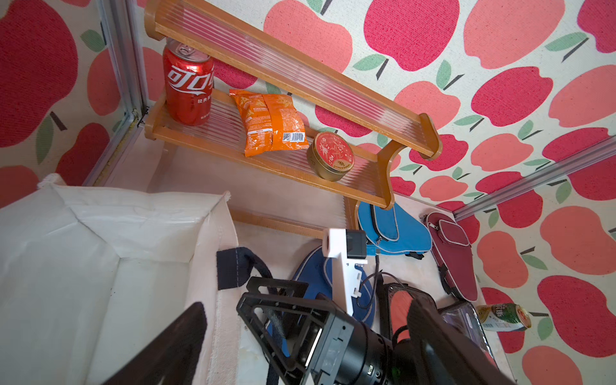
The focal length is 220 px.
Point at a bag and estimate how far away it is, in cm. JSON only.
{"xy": [396, 233], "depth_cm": 62.8}
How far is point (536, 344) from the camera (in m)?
0.647
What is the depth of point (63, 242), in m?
0.248
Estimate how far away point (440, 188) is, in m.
0.812
